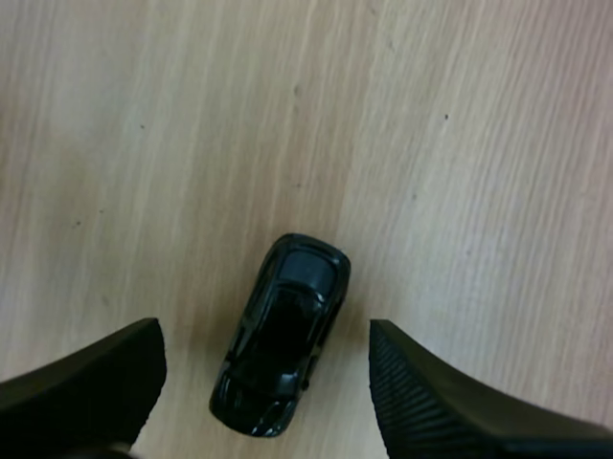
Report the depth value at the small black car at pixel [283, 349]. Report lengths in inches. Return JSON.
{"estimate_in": 4.4}
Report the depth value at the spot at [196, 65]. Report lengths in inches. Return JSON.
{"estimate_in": 4.9}
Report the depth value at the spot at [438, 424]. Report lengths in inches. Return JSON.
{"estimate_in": 2.7}
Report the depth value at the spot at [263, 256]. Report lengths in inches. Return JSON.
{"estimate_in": 5.1}
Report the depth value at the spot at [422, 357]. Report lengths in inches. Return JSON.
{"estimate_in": 3.4}
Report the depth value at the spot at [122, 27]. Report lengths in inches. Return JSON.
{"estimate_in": 4.9}
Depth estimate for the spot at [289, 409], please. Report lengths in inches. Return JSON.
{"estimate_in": 4.6}
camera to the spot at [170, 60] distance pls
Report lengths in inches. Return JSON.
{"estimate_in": 4.9}
